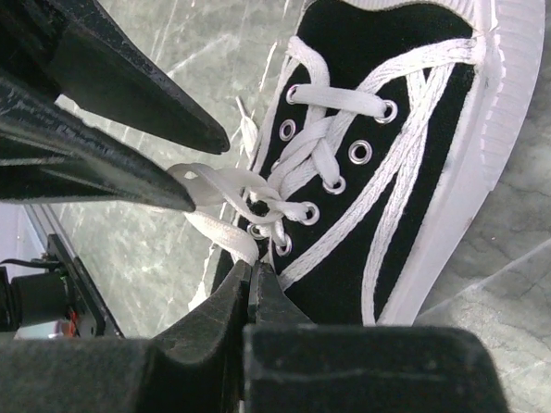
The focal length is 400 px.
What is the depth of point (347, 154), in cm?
14.3
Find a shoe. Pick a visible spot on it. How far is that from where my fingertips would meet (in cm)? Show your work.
Where the fingertips would meet: at (255, 271), depth ≈ 14.9 cm
Shoe: at (395, 115), depth ≈ 13.4 cm
Forward = object depth − fingertip depth = 13.4 − 14.9 = -1.5 cm
Right of the fingertips ≈ 4.7 cm
Down from the fingertips ≈ -5.4 cm
Total distance = √(forward² + right² + down²) = √((-1.5)² + 4.7² + (-5.4)²) = 7.3 cm
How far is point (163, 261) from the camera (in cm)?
34.7
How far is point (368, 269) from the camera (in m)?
0.14
